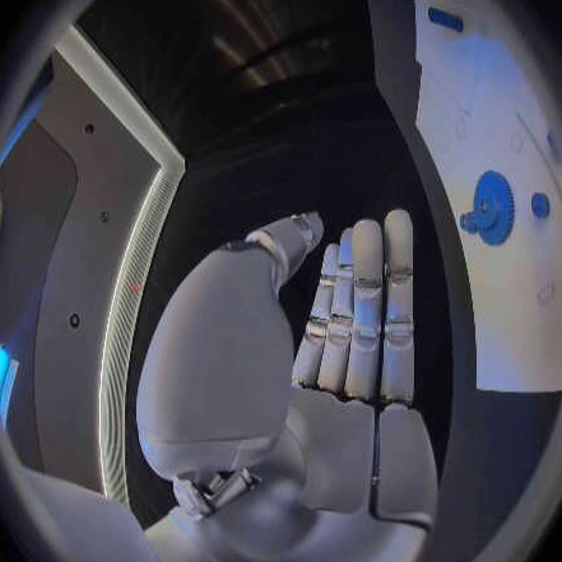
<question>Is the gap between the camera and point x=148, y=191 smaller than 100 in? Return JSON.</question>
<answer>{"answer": true}</answer>
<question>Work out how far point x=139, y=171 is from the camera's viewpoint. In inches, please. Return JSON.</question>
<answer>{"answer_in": 46.2}</answer>
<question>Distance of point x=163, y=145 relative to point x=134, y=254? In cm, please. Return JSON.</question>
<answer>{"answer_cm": 91.4}</answer>
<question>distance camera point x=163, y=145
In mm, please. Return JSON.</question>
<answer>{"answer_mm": 1309}</answer>
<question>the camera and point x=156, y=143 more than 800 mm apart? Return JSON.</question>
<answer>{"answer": true}</answer>
